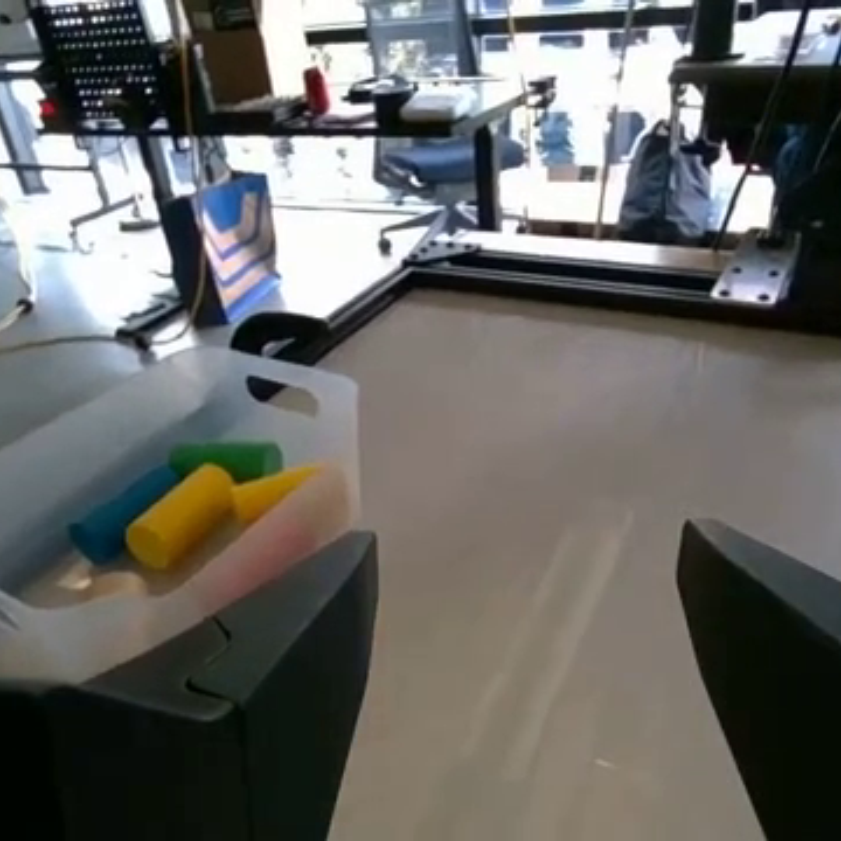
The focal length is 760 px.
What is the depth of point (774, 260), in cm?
65.4
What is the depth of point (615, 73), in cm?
308.8
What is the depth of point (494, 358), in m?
0.594
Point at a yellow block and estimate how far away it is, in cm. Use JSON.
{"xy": [171, 529], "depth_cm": 38.6}
